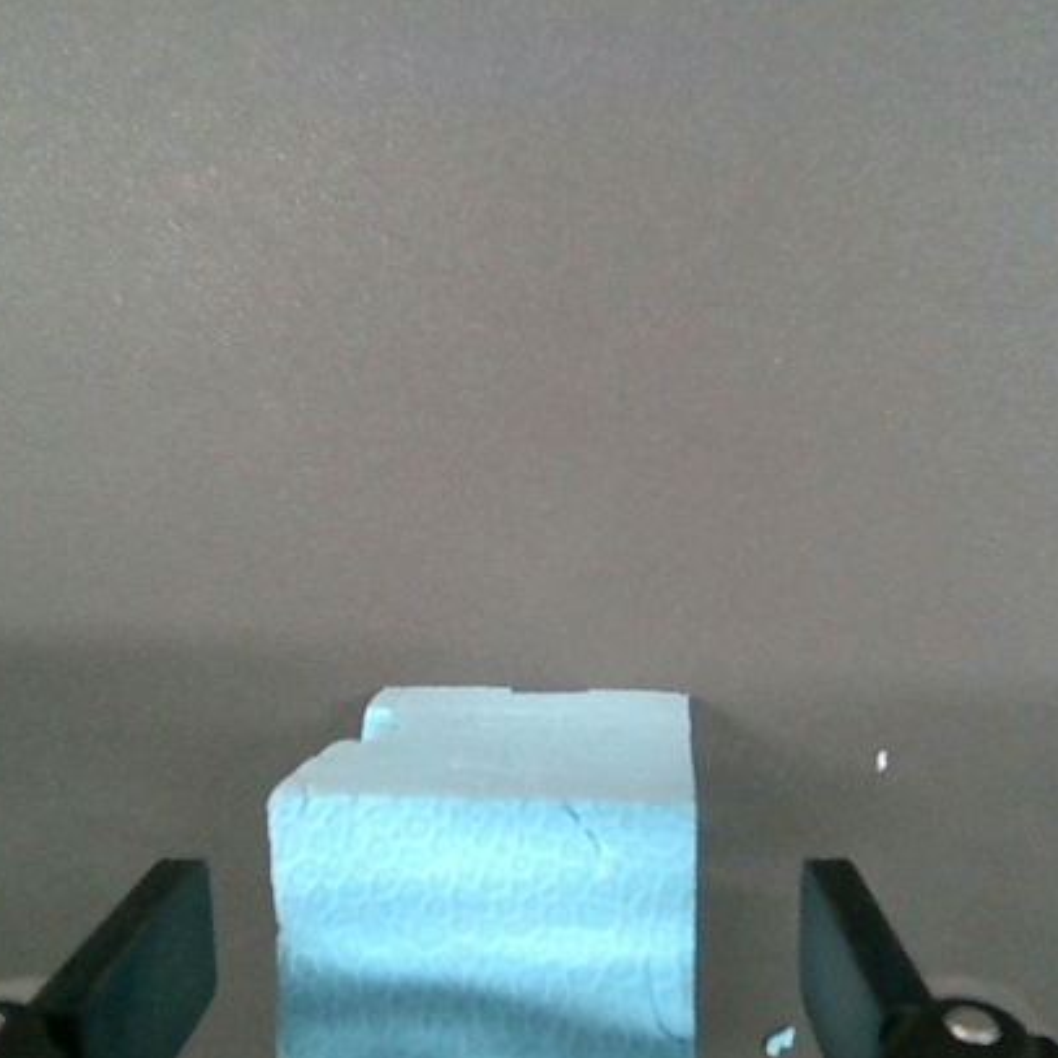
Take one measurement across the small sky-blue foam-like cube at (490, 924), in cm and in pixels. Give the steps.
Actual size ≈ 5.6 cm
Opposite edges: (276, 924), (695, 924)
Apparent size = 695 − 276 = 419 px
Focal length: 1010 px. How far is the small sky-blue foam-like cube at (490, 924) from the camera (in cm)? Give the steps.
Distance from the camera = focal length × actual size / apparent size = 1010 × 5.6 / 419 = 13.5 cm
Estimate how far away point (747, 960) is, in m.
0.198
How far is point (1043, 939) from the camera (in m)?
0.194
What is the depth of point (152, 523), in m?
0.198
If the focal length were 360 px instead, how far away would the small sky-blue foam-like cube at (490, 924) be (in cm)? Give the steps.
Distance from the camera = focal length × actual size / apparent size = 360 × 5.6 / 419 = 4.8 cm
